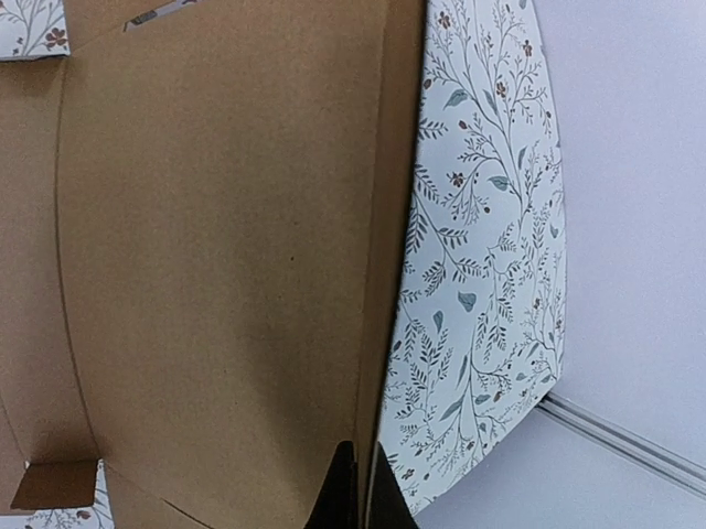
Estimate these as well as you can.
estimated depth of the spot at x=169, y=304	15.0 cm
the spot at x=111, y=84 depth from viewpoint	13.7 cm
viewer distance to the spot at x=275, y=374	14.1 cm
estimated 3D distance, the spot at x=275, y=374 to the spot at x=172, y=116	11.2 cm
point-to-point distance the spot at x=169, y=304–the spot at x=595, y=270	47.3 cm
